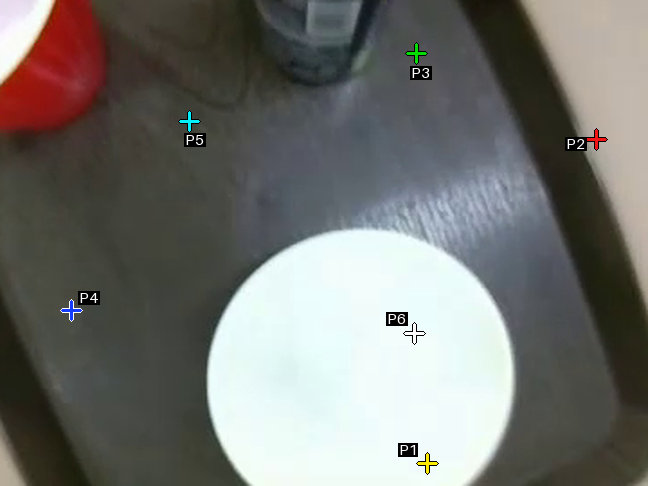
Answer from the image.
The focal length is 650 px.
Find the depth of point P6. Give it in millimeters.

It's 235 mm away.

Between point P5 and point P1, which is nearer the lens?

Point P1 is closer.

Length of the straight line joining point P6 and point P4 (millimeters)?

Around 154 mm.

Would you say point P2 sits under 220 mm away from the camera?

no

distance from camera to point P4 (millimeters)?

About 279 mm.

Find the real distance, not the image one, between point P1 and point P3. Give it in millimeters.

179 mm or so.

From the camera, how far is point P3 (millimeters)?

291 mm, roughly.

